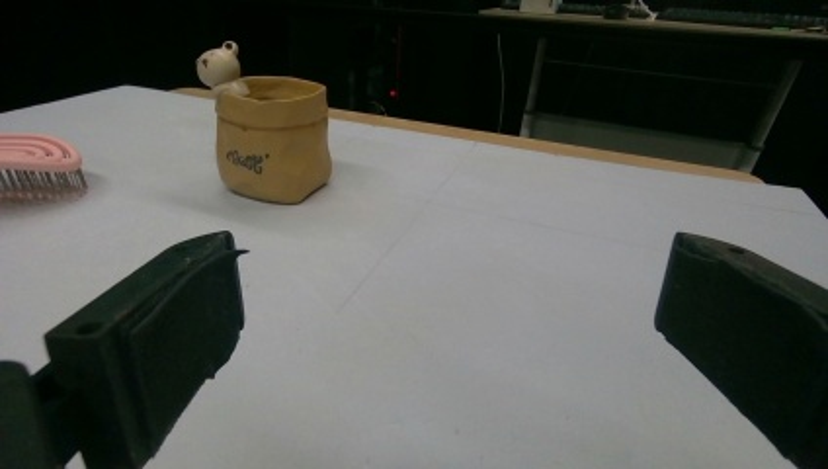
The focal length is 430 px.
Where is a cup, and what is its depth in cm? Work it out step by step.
Position in the image: (274, 141)
Endpoints: (217, 129), (326, 122)
Apparent size = √((326 - 217)² + (129 - 122)²) = 109 px
Real size ≈ 7.6 cm
Distance from the camera = focal length · real size / apparent size = 430 · 7.6 / 109 = 30.0 cm
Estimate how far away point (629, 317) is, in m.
0.223
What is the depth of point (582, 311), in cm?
22.6
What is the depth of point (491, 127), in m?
1.758
